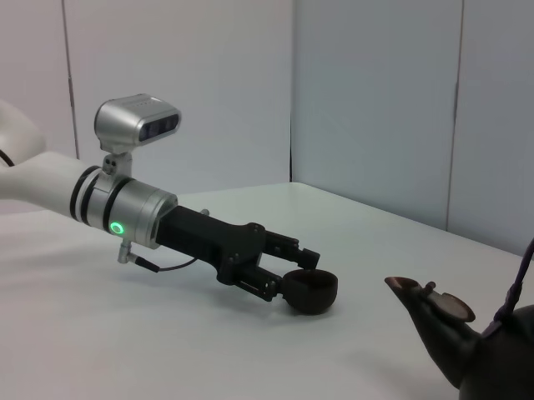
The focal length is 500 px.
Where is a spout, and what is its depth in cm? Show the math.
Location: (449, 341)
Edges: (420, 334), (466, 306)
Size in the image = sqrt((466 - 420)^2 + (334 - 306)^2) = 54 px
Actual size: about 3.1 cm
Depth = focal length * actual size / size in the image = 500 * 3.1 / 54 = 28.7 cm
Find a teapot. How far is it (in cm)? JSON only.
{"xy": [488, 364], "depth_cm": 26.0}
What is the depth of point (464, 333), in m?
0.281
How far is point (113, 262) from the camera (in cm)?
57.8
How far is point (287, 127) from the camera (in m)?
0.994
